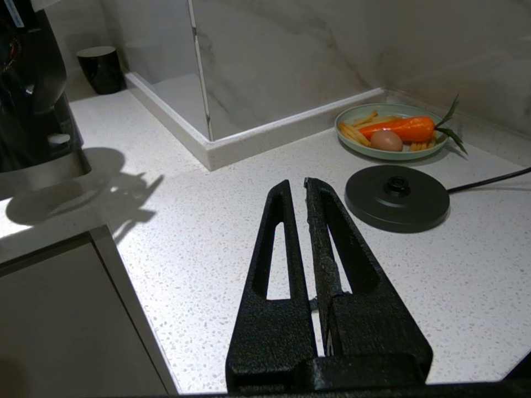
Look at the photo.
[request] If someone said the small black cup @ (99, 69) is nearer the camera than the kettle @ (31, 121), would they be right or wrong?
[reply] Wrong.
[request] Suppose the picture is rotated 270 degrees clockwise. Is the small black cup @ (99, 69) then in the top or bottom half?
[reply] Bottom.
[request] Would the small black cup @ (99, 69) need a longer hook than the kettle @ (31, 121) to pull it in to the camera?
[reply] Yes.
